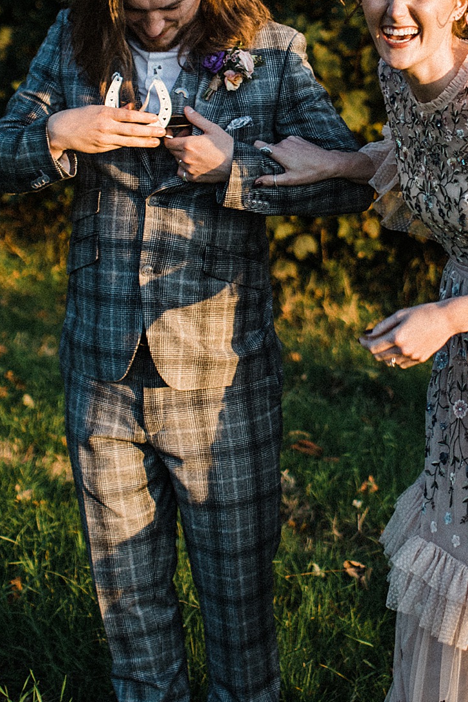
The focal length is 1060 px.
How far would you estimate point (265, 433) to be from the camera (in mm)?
2540

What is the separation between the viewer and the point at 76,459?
8.27ft

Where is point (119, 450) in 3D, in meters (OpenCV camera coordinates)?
(-0.25, 0.21, 2.48)

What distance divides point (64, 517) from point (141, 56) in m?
1.80

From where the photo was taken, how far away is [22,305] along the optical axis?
6.26m

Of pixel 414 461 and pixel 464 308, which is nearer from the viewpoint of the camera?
pixel 464 308

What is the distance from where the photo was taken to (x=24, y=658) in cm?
317

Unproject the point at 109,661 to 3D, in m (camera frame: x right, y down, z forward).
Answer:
(-0.34, 0.84, 3.14)

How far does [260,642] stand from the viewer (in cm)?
265

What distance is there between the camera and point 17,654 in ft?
10.4

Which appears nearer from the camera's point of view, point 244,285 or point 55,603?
point 244,285

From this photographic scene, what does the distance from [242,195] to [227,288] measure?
0.85 feet

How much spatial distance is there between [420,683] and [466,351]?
710mm

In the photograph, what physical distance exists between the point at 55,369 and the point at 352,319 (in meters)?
1.57

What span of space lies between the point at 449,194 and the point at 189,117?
58 centimetres

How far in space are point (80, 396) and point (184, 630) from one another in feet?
2.98

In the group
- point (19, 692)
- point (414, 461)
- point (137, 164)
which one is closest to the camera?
point (137, 164)

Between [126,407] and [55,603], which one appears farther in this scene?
[55,603]

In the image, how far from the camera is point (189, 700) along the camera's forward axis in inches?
114

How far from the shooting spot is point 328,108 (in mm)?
2397

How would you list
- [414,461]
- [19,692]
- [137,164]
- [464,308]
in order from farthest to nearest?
[414,461] > [19,692] > [137,164] > [464,308]

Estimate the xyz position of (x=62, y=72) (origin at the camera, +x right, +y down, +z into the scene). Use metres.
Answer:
(-0.39, -0.64, 2.39)

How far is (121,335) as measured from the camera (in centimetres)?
237
